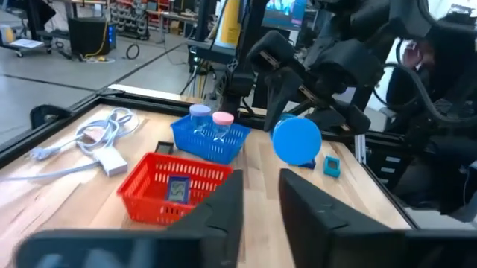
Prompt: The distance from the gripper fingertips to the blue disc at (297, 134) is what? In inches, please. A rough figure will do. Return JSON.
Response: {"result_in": 5}

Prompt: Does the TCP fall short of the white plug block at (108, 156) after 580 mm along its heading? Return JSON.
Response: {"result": false}

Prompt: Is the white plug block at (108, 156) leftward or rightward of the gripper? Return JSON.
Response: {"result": "left"}

